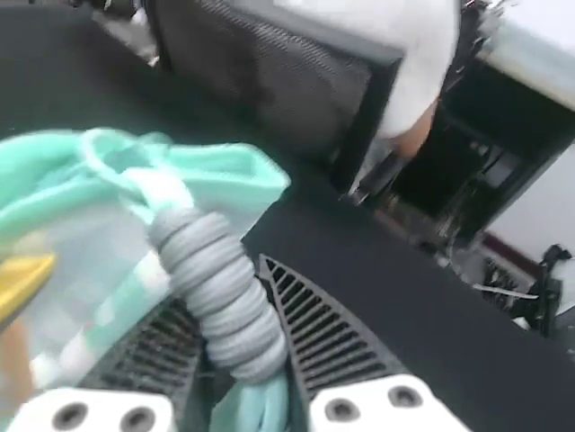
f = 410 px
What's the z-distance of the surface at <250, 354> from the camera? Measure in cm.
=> The camera is 8.9 cm from the surface at <250, 354>.
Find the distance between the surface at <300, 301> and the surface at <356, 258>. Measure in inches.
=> Straight line: 12.8 in.
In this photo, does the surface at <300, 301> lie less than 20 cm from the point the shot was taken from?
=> Yep.
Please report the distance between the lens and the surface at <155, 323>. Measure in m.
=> 0.100 m or so.
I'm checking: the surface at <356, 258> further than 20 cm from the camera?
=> Yep.
